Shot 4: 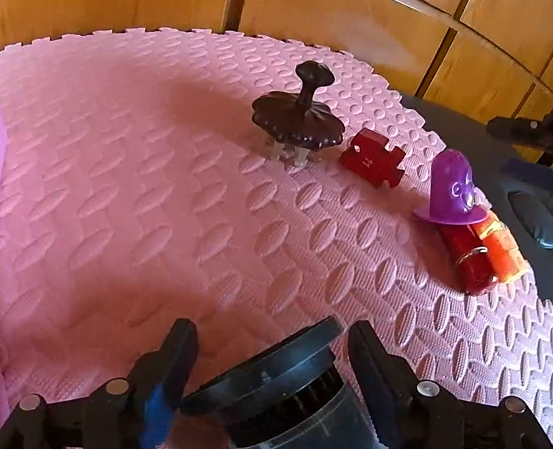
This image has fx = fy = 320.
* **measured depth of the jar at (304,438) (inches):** 3
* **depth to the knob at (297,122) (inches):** 8
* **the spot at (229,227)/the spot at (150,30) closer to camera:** spot at (229,227)
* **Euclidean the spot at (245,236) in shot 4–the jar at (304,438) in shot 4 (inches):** 4
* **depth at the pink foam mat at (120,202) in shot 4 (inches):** 6
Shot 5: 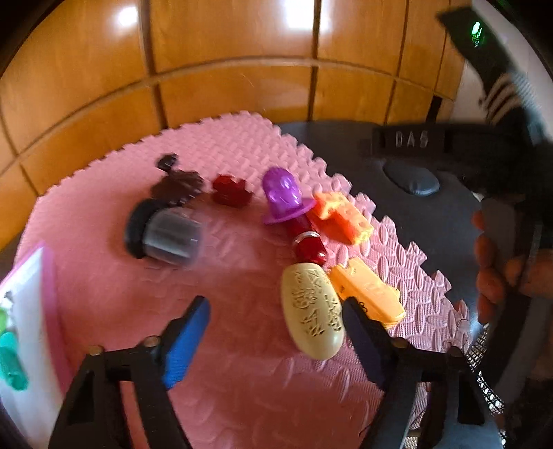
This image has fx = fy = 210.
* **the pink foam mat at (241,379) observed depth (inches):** 5
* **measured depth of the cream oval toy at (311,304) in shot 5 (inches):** 5
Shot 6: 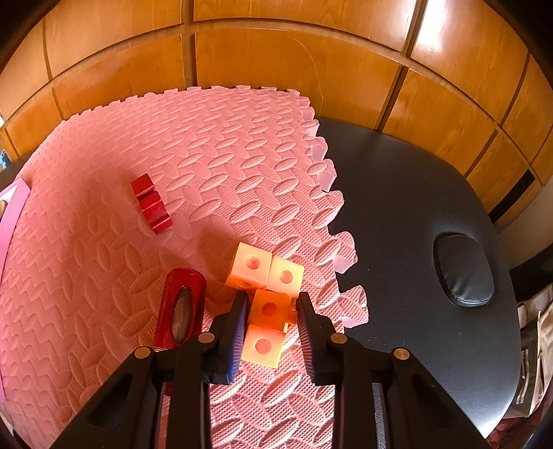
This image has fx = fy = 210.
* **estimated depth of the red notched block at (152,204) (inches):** 5
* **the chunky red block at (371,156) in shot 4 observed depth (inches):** 9
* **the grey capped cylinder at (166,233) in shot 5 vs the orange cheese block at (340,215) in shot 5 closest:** grey capped cylinder
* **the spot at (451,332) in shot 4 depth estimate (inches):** 6
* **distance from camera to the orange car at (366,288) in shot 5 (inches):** 6
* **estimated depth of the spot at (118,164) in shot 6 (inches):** 7
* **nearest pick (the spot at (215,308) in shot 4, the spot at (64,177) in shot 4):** spot at (215,308) in shot 4
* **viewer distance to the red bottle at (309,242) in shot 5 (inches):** 7
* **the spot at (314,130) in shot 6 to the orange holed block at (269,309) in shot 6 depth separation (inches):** 6
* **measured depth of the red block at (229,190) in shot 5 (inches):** 9
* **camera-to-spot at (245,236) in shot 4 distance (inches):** 7
